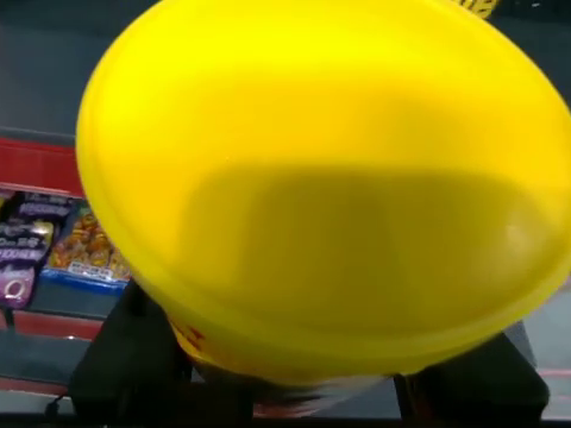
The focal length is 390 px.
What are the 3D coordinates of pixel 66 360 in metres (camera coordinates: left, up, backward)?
(0.541, -0.364, -0.918)

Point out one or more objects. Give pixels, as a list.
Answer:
- held can (337, 178)

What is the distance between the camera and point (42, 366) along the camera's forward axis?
90.3 cm

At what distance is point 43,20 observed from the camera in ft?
1.200

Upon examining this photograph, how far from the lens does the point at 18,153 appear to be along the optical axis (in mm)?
268

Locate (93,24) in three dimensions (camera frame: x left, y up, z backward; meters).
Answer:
(0.191, 0.189, -0.372)

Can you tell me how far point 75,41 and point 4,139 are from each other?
137 mm

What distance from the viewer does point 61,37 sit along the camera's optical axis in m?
0.353

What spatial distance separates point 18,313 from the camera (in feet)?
1.958

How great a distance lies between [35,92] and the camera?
0.994 feet

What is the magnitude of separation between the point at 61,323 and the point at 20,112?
1.450ft

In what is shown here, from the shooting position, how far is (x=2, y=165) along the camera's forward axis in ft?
0.894

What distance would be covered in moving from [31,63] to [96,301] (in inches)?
16.24

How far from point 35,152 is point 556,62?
509 mm

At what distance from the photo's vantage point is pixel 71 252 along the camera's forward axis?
2.064 feet
